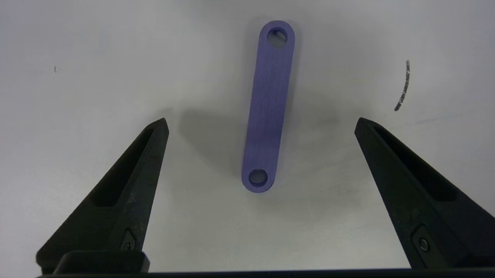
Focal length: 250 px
Need the purple strip near (269, 108)'s length.
[A] 8.8 cm
[B] 17.6 cm
A
